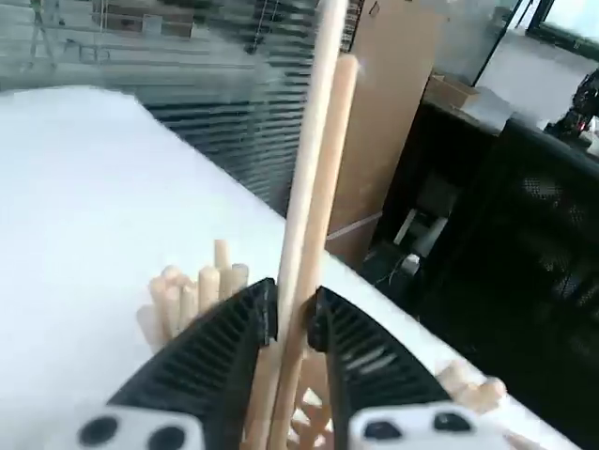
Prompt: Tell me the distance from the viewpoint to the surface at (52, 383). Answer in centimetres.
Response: 27.2

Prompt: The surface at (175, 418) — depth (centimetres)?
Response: 7.6

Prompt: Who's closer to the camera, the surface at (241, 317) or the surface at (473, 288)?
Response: surface at (241, 317)

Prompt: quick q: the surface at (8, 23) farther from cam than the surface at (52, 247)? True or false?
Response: True.

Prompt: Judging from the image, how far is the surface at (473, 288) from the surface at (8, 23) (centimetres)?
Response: 70.3

